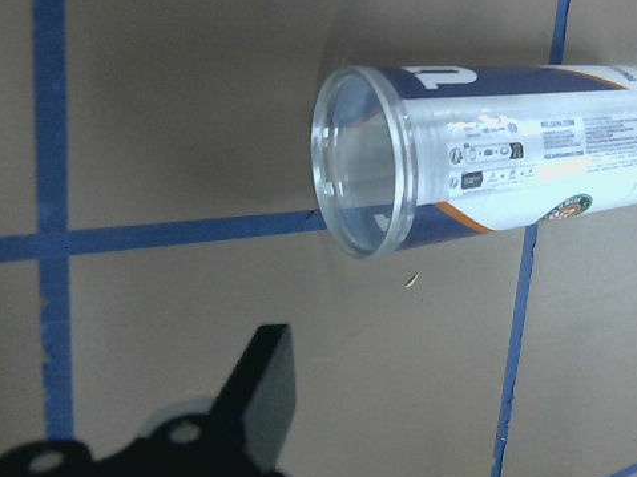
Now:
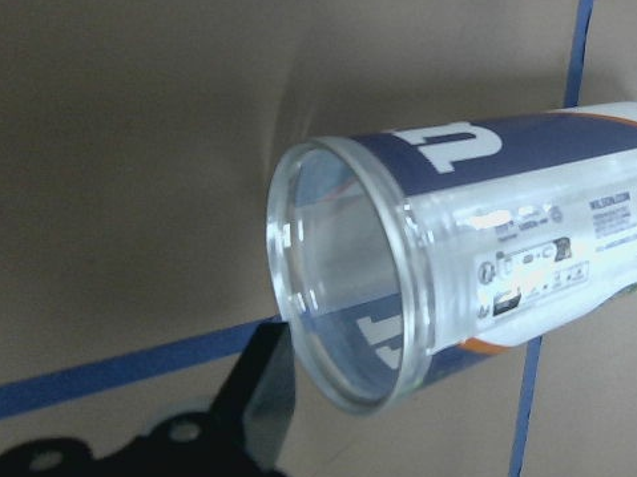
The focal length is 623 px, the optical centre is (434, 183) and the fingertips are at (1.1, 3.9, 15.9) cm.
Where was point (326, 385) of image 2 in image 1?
[342, 241]
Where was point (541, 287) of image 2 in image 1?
[498, 175]
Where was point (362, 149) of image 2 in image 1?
[379, 74]
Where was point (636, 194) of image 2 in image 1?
[580, 122]
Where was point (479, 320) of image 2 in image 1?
[450, 189]
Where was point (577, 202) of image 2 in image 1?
[530, 120]
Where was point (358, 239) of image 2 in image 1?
[377, 147]
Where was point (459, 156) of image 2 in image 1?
[443, 81]
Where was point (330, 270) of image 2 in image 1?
[354, 166]
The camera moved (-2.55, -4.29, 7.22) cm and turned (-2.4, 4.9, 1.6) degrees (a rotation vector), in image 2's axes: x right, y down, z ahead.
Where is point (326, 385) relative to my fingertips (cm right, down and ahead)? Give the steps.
In image 1: (342, 241)
Lens distortion: small
With the camera's turn undone = (342, 241) rotated by (2.4, -4.9, -1.6) degrees = (288, 219)
Parallax in y = 219 - 385 = -166 px
Pixels from centre = 219 - 183 = 36 px
Depth = (focal length * move down - pixels from centre * move ahead) / parallax = (623 * (-4.29) - 36 * 7.22) / (-166) = (-2672.67 - 259.92) / (-166) = -2932.59 / (-166) = 17.7 cm
Right of the camera = (x - centre x) * depth / focal length = (326 - 434) * 17.7 / 623 = -3.1 cm
Down from the camera = (y - centre y) * depth / focal length = (385 - 183) * 17.7 / 623 = 5.7 cm
Offset = (right, down, depth) - fingertips = (-3.1, 5.7, 17.7) - (1.1, 3.9, 15.9) = (-4.2, 1.8, 1.8) cm
Would closing now pinch that exact spot? no
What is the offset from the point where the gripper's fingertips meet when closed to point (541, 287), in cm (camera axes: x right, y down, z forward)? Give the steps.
In image 1: (498, 175)
Lens distortion: small
With the camera's turn undone = (498, 175) rotated by (2.4, -4.9, -1.6) degrees = (444, 148)
Parallax in y = 148 - 287 = -139 px
Pixels from centre = 148 - 183 = -35 px
Depth = (focal length * move down - pixels from centre * move ahead) / parallax = (623 * (-4.29) - (-35) * 7.22) / (-139) = (-2672.67 - (-252.7)) / (-139) = -2419.97 / (-139) = 17.4 cm
Right of the camera = (x - centre x) * depth / focal length = (541 - 434) * 17.4 / 623 = 3.0 cm
Down from the camera = (y - centre y) * depth / focal length = (287 - 183) * 17.4 / 623 = 2.9 cm
Offset = (right, down, depth) - fingertips = (3.0, 2.9, 17.4) - (1.1, 3.9, 15.9) = (1.9, -1.0, 1.5) cm
Would closing now pinch that exact spot? no
